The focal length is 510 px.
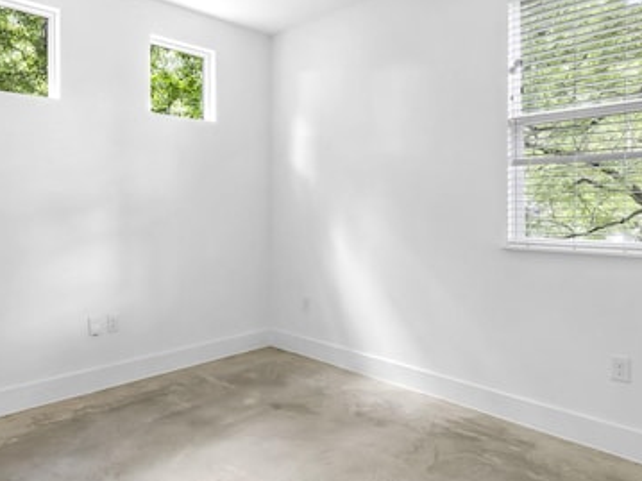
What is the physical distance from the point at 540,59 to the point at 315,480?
251 cm

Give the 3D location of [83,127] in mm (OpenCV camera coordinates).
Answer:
(-1567, -741, 3195)

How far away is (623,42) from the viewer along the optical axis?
2.66m

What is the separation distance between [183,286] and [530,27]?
9.44 feet

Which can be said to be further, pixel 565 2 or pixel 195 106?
pixel 195 106

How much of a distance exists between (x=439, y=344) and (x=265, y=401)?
3.86 feet

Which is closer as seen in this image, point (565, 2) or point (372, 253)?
point (565, 2)

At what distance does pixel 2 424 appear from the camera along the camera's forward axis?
9.15ft

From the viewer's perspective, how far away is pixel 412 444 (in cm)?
276

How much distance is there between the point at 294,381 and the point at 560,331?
173 centimetres

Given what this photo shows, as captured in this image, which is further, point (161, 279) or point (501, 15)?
point (161, 279)

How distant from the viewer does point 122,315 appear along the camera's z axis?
347cm

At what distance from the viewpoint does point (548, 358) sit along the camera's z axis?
9.75 ft

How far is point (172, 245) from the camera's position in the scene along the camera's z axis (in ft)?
12.4

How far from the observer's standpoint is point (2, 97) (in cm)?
281

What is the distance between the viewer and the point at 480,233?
320cm

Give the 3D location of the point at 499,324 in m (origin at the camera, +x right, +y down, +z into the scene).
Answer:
(1.04, 0.49, 3.15)

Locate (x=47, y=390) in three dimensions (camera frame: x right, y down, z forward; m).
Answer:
(-1.71, 0.93, 3.09)

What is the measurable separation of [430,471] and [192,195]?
98.6 inches

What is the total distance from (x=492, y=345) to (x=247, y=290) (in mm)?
2024

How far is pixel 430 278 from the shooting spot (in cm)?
345
